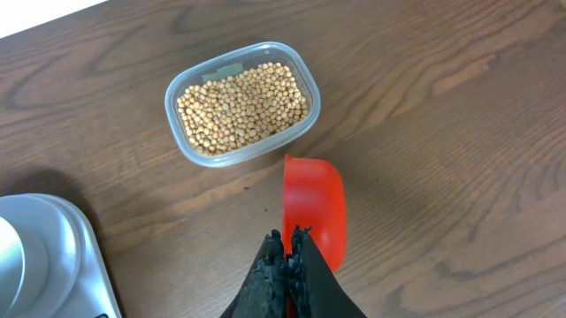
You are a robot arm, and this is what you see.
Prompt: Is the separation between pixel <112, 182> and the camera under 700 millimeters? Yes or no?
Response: Yes.

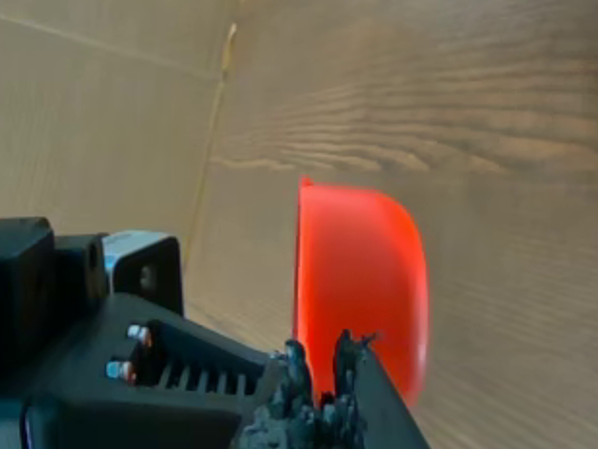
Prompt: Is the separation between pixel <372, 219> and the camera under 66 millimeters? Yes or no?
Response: No.

